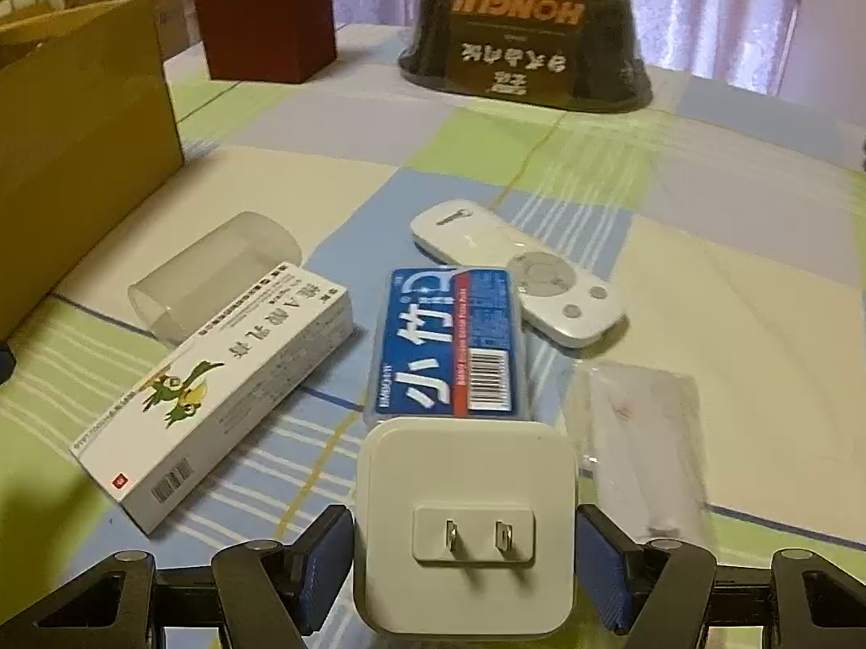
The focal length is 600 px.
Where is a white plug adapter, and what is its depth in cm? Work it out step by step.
Position in the image: (462, 508)
Endpoints: (463, 637), (466, 419)
Size in pixels = √((466 − 463)² + (637 − 419)²) = 218 px
Actual size ≈ 5.1 cm
Distance = focal length × actual size ÷ size in pixels = 600 × 5.1 ÷ 218 = 14.0 cm
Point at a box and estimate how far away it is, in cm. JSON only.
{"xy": [152, 447], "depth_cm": 18.7}
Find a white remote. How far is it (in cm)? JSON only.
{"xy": [564, 300], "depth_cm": 25.5}
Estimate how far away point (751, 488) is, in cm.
20.8
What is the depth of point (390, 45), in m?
0.514
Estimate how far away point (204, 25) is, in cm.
42.5
